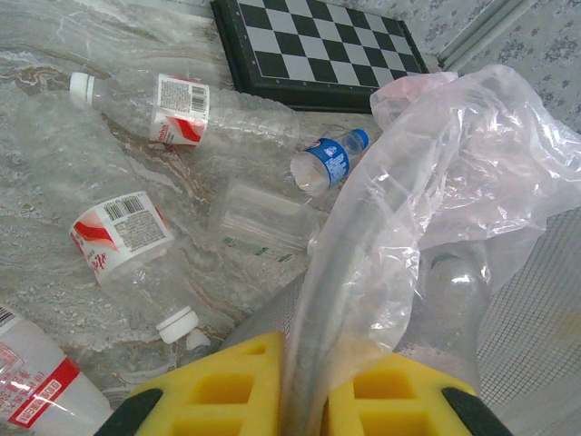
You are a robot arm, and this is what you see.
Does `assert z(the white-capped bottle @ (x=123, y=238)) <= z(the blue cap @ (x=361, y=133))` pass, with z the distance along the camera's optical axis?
yes
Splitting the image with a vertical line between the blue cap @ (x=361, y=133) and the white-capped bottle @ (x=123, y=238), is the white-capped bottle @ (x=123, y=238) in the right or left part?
left
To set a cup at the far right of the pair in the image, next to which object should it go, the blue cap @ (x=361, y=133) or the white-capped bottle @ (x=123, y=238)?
the blue cap
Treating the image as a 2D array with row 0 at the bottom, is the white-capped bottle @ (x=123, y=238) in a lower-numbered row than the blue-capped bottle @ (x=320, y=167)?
yes
